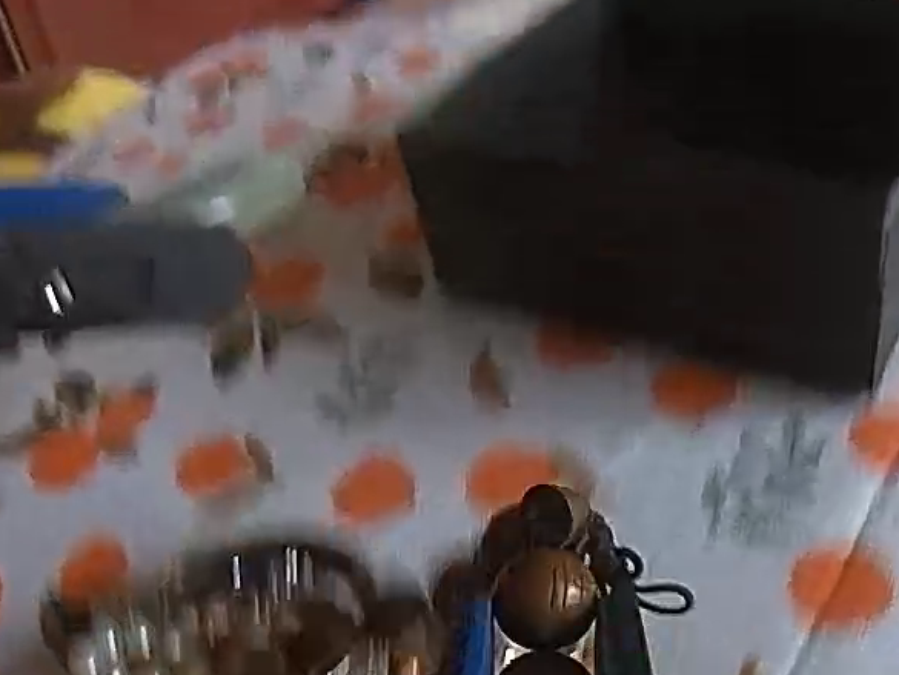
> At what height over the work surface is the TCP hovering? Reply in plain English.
The drop is 5.0 cm.
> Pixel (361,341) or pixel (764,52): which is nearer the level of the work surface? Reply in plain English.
It's pixel (361,341).
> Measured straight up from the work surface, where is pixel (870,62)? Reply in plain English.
Its height is 3.3 cm.
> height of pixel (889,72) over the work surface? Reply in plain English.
It's 3.1 cm up.
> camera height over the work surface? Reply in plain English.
It's 16.4 cm up.
